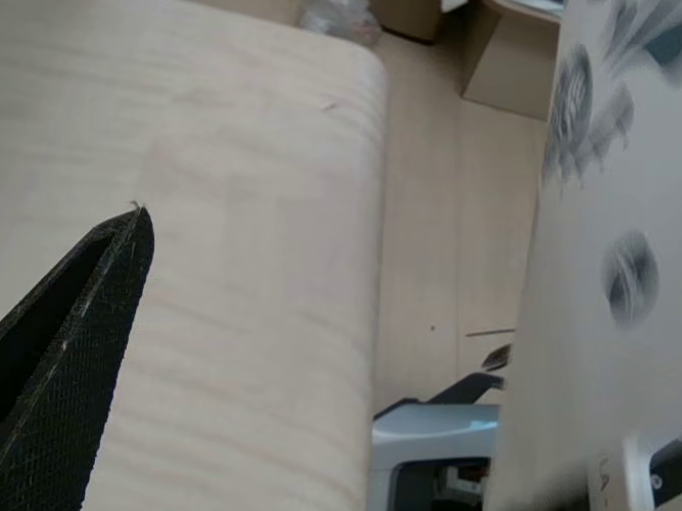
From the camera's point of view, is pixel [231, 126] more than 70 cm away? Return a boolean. false
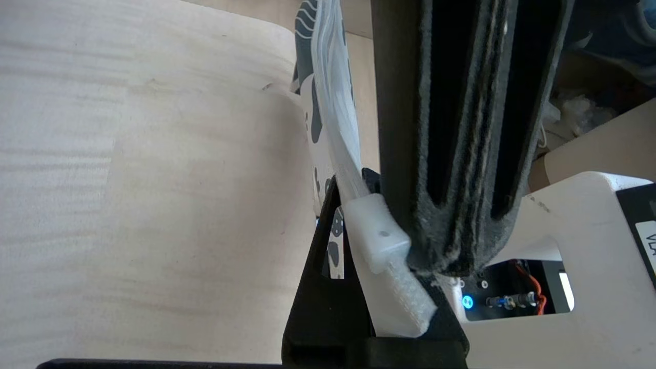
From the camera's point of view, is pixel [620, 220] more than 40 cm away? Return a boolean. false
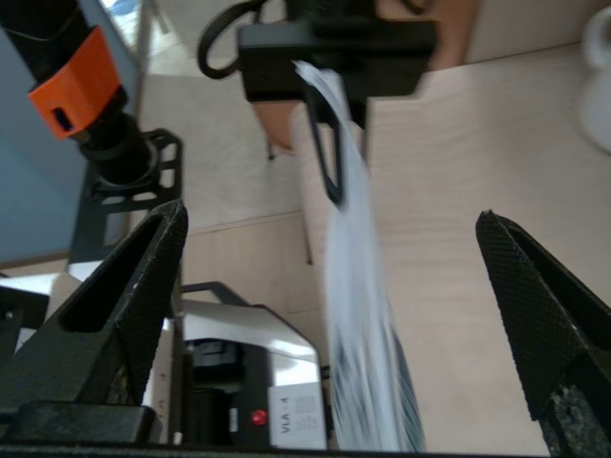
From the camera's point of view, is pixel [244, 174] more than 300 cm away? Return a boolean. false
